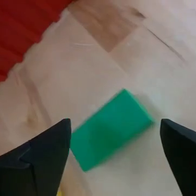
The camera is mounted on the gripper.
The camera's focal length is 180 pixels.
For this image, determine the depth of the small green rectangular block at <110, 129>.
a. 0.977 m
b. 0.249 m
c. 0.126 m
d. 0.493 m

c. 0.126 m

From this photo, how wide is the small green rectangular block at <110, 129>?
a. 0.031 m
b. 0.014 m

a. 0.031 m

